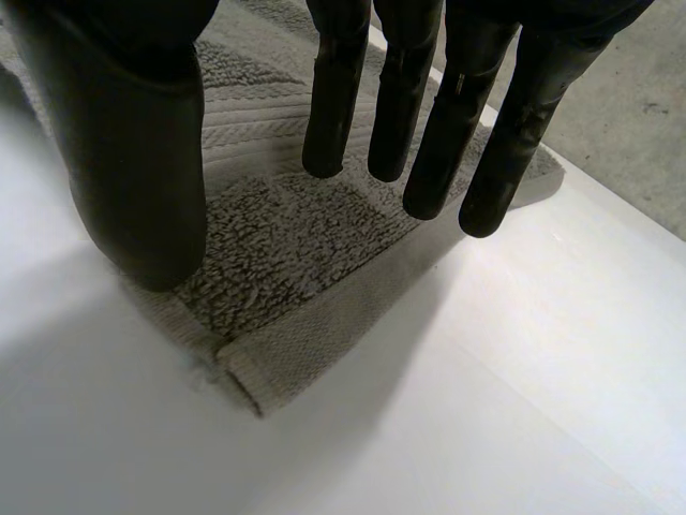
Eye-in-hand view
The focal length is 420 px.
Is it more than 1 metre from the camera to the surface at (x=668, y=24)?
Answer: nope
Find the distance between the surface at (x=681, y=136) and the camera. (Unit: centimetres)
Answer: approx. 52.9 centimetres
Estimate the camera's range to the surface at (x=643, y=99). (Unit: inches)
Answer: approx. 21.0 inches
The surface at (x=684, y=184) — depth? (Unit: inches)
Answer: approx. 21.5 inches
